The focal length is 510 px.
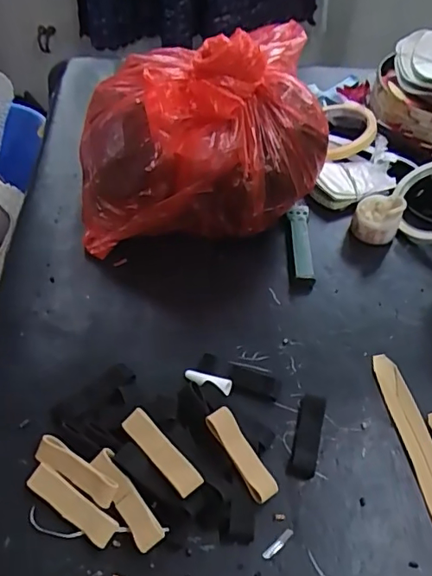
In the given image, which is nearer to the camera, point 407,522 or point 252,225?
point 407,522

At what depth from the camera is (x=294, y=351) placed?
1.309ft

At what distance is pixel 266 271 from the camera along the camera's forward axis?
1.503 feet

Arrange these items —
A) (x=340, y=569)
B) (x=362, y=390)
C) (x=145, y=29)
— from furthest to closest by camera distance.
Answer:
(x=145, y=29)
(x=362, y=390)
(x=340, y=569)

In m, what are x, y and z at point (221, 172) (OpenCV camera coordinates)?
(0.004, -0.091, 0.408)

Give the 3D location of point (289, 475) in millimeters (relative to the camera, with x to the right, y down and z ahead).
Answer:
(48, 123, 334)

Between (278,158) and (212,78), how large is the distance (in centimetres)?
8.0

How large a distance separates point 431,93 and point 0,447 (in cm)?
53.3

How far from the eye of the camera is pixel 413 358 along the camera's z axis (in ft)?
1.31

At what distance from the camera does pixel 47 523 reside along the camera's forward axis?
302 mm

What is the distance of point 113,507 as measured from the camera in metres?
0.30

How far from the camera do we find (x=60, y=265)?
17.72 inches

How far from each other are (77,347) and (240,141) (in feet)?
0.66

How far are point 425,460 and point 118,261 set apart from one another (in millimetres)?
290

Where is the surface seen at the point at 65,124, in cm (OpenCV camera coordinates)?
(-18.4, -19.9, 63.2)

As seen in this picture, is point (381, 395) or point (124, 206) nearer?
point (381, 395)

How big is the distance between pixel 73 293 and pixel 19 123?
521mm

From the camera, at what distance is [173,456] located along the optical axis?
307 mm

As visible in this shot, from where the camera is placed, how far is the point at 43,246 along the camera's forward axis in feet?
1.54

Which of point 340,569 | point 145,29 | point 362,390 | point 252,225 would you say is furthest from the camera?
point 145,29

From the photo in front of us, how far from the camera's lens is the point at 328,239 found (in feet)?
1.63

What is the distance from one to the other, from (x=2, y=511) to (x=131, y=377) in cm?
11.6

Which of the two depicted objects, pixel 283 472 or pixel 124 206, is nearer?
pixel 283 472
